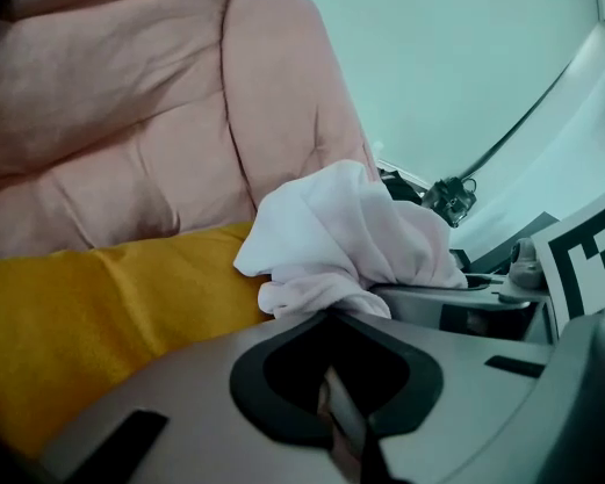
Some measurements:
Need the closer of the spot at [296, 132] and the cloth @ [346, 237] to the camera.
The cloth @ [346, 237].

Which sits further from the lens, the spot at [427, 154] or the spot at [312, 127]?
The spot at [427, 154].

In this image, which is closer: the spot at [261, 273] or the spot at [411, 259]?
The spot at [411, 259].

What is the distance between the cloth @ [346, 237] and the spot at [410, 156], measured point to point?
Approximately 89.6 cm.

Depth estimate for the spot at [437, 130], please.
Approximately 58.4 cm.

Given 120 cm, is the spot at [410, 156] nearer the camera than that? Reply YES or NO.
YES.

